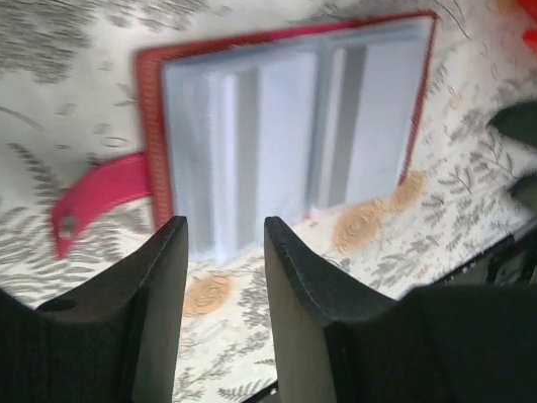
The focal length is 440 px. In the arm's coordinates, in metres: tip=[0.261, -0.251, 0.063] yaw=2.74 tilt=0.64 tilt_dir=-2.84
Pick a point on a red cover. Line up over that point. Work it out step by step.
Red cover: at (152, 58)
Where the gripper would land: (179, 169)
Error right in the image ≈ -0.005 m
Error up in the image ≈ 0.046 m
Image right, in the arm's axes = (cos(yaw), sin(yaw)) = (cos(2.74), sin(2.74)) = (-0.920, 0.391)
Image up, in the arm's axes = (-sin(yaw), cos(yaw)) = (-0.391, -0.920)
Move = error right × image right + error up × image up = -0.005 × (-0.920, 0.391) + 0.046 × (-0.391, -0.920) = (-0.013, -0.044) m
Goal = tip + move = (0.261, -0.251) + (-0.013, -0.044) = (0.248, -0.295) m
Distance to move = √((-0.013)² + (-0.044)²) = 0.046 m
Lined up before the move (within 0.02 m)? 0.046 ≥ 0.02, so no
